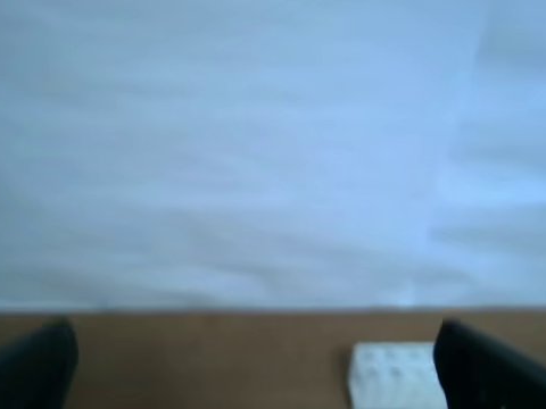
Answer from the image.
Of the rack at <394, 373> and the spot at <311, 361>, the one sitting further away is the spot at <311, 361>.
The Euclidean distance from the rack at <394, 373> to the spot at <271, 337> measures 212 mm.
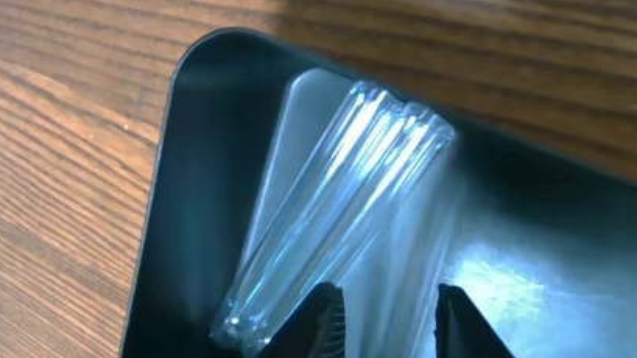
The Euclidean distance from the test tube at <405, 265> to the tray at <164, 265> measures 75 mm.
